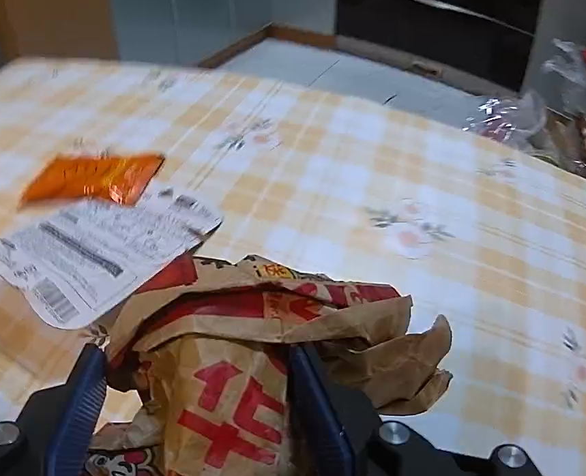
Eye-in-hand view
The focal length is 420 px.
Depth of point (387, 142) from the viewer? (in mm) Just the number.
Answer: 421
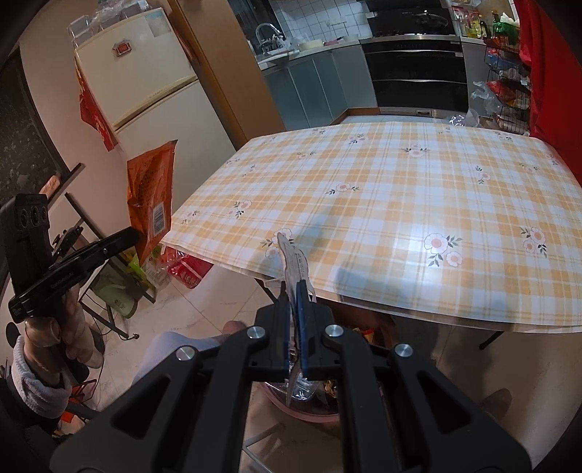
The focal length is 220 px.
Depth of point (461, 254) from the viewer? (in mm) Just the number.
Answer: 254
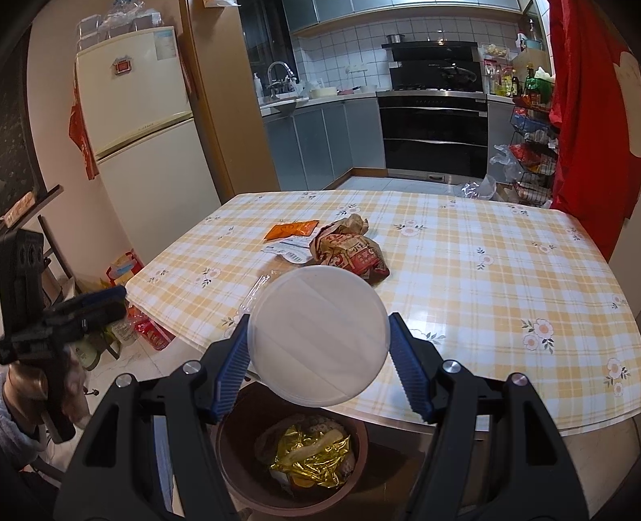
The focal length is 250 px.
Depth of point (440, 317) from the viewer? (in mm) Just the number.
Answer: 319
